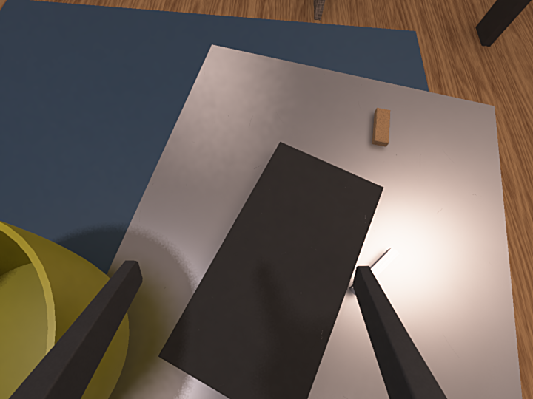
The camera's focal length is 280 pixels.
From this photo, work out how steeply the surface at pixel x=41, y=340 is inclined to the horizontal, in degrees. 0
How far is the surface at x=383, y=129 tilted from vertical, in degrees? 90
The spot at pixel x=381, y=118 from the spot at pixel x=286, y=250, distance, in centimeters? 22
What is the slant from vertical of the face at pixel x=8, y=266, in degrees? 11
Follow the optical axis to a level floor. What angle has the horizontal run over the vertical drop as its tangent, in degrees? 22
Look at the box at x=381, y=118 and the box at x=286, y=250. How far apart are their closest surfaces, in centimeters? 7
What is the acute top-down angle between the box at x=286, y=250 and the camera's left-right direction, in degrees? 64
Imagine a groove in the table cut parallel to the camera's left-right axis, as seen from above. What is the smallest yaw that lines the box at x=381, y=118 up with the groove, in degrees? 78
